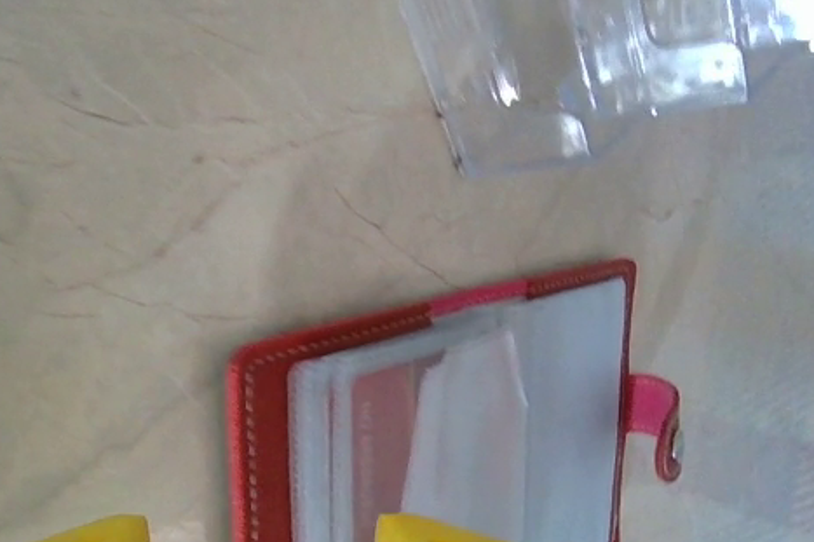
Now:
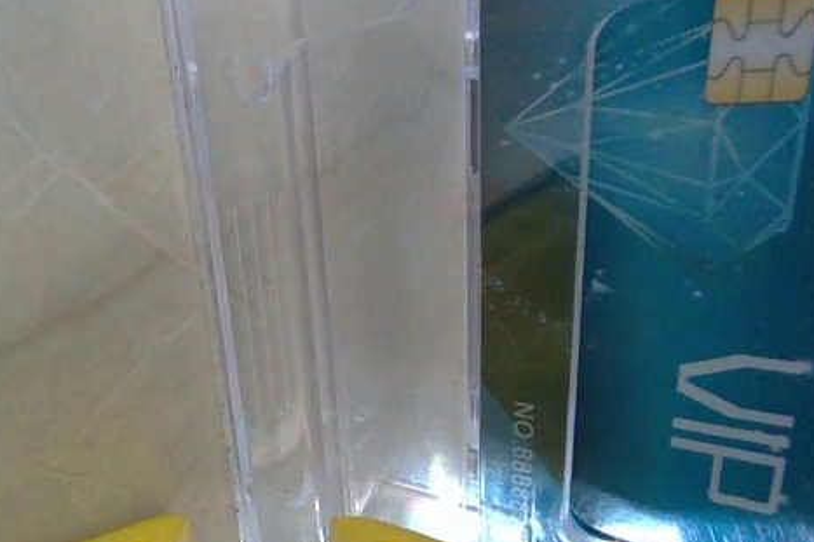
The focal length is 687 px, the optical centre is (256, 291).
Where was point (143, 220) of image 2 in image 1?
out of view
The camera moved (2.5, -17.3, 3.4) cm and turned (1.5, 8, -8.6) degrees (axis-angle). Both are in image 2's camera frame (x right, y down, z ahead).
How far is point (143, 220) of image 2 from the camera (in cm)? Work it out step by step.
In image 1: out of view, so can't triangulate
Depth ~ 8.2 cm
